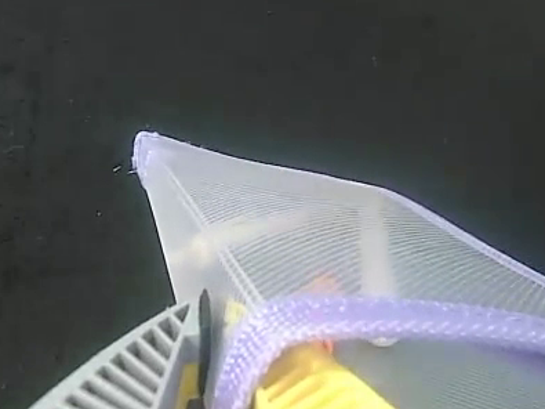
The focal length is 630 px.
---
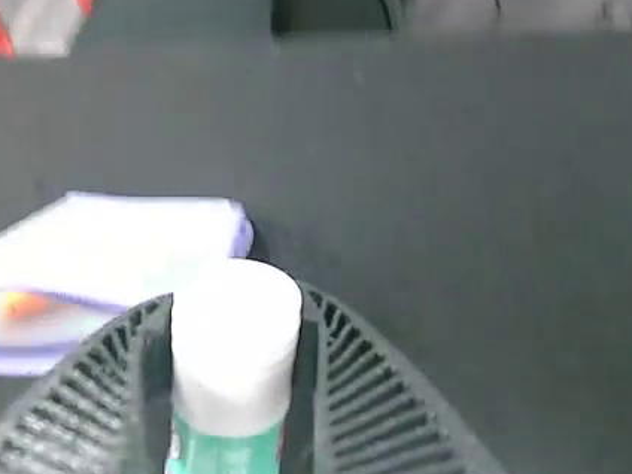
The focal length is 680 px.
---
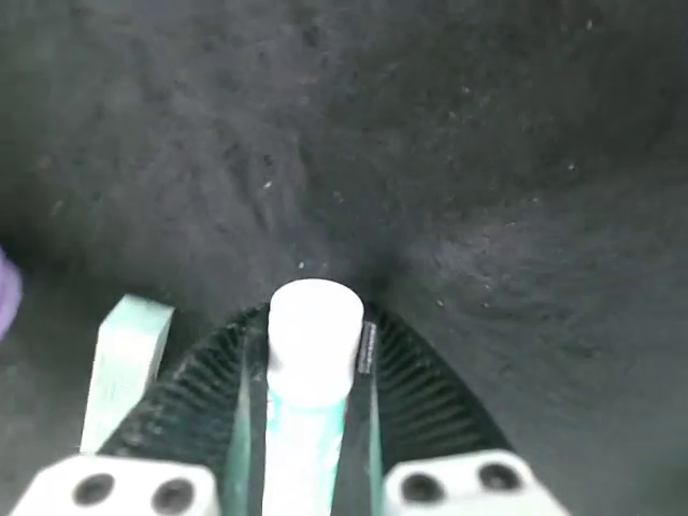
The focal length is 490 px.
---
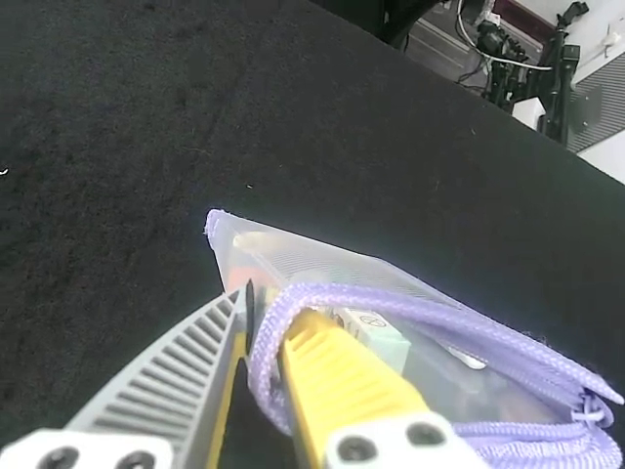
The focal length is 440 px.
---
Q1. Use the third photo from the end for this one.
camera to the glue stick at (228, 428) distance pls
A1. about 4.6 inches

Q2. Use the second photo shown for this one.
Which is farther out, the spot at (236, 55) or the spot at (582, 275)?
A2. the spot at (236, 55)

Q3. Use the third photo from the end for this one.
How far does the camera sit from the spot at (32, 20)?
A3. about 67.4 inches

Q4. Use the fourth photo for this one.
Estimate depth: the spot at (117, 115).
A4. about 11.4 inches

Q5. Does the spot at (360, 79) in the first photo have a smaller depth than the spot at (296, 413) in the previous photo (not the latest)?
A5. no

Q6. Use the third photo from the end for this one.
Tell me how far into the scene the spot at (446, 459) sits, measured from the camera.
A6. about 3.5 inches

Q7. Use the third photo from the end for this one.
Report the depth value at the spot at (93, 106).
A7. about 19.1 inches

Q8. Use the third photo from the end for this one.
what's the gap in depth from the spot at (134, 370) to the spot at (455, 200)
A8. about 11.8 inches

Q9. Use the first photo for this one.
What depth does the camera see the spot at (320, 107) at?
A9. about 12.9 inches

